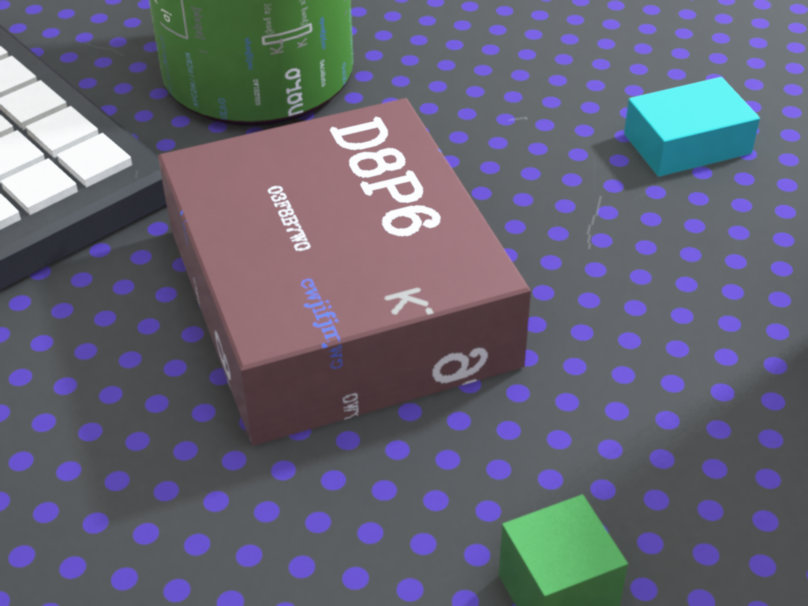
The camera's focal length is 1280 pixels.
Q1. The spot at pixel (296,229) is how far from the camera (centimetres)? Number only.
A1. 34.4

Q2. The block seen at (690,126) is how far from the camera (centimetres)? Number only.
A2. 40.1

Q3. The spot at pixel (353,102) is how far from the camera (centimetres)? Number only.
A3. 43.6

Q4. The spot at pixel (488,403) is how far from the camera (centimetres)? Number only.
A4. 33.9

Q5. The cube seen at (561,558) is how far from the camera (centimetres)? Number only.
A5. 28.0

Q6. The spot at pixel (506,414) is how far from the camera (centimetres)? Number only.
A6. 33.7

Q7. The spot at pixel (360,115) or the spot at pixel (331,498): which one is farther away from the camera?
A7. spot at pixel (360,115)

